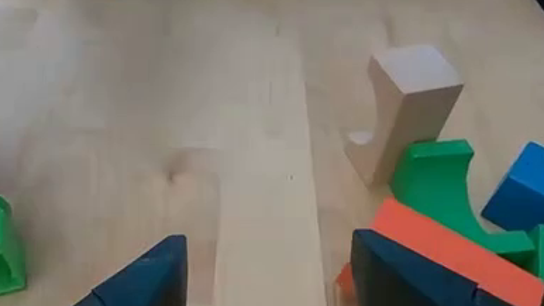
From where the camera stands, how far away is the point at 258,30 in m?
0.324

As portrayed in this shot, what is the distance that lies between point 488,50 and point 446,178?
0.154m

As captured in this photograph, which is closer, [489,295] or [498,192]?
[489,295]

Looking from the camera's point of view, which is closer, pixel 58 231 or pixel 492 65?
pixel 58 231

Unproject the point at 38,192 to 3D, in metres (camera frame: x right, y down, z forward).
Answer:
(-0.115, 0.019, 0.213)

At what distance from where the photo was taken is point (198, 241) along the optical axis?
20.3cm

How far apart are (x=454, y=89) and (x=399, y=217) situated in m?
0.064

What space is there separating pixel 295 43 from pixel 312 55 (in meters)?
0.018

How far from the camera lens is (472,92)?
0.969 ft

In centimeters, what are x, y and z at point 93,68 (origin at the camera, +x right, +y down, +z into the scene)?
(-11.3, -5.4, 28.3)

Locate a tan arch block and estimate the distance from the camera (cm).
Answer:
(408, 107), 20.1 cm

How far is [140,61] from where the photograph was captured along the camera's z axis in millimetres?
291

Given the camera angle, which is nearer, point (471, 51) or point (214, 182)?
point (214, 182)

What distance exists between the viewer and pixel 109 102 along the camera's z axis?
26.3 centimetres

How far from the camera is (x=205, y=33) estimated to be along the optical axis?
0.318 metres

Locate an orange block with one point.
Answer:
(457, 260)

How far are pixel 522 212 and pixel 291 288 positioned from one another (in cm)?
10.9

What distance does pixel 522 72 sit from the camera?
0.314 meters

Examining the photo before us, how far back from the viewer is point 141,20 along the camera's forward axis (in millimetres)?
324
